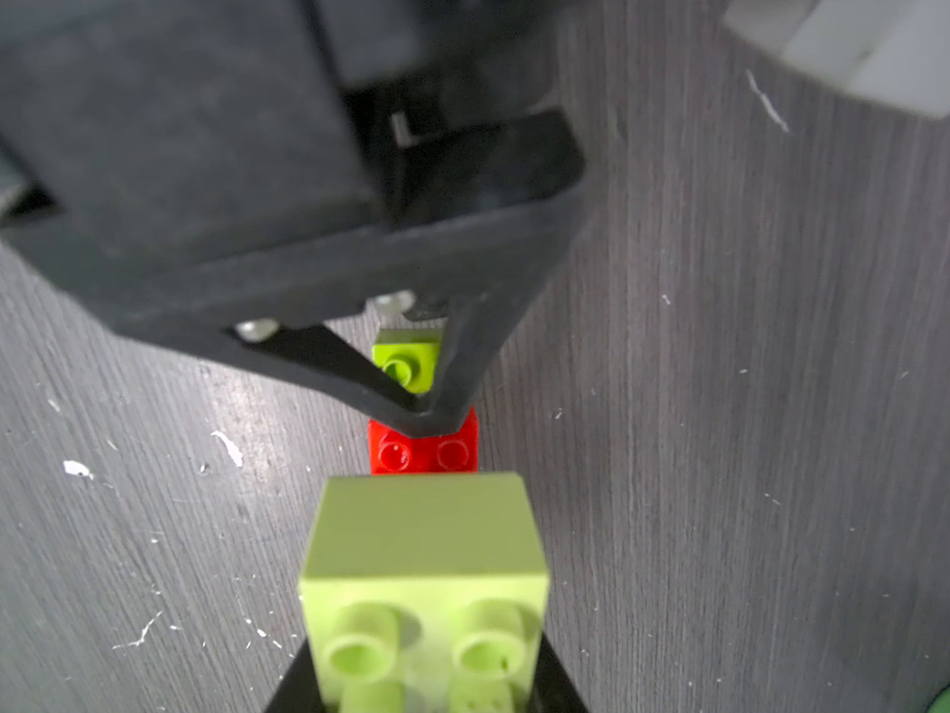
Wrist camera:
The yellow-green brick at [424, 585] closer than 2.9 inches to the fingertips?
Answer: Yes
